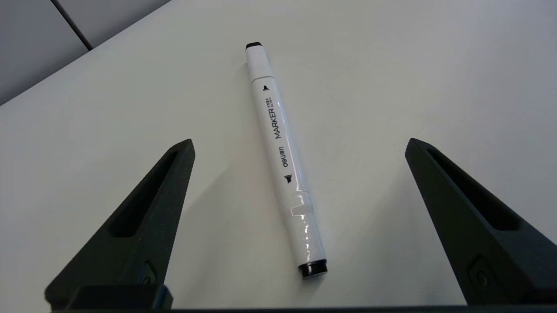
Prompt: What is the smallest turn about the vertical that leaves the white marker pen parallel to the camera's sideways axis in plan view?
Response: About 77 degrees.

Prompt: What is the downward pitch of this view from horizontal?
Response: About 59 degrees.

